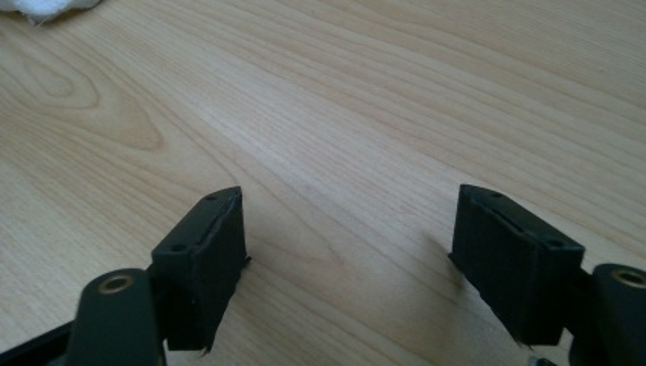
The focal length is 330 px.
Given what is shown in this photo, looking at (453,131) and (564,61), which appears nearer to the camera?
(453,131)

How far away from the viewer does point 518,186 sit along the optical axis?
125mm

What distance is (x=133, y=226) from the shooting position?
11.1cm

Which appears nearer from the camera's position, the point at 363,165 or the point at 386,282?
the point at 386,282

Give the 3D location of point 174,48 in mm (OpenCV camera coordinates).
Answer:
(-69, -63, 154)

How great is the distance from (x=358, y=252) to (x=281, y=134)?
2.18 inches

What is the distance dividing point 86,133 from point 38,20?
0.244ft

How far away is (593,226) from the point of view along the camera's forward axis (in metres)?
0.118

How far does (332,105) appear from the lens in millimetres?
140

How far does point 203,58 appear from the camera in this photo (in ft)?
0.498

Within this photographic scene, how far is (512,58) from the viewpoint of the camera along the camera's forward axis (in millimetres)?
159

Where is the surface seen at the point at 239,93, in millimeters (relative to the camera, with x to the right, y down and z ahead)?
(-35, -38, 142)

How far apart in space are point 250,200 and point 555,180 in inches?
4.55

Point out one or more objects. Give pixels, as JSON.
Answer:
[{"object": "white cloth", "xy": [46, 6]}]

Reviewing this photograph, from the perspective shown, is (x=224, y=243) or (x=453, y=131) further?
(x=453, y=131)

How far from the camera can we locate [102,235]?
4.31 inches

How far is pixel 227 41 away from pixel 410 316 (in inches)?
5.59

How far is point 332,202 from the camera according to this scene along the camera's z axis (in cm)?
11.8
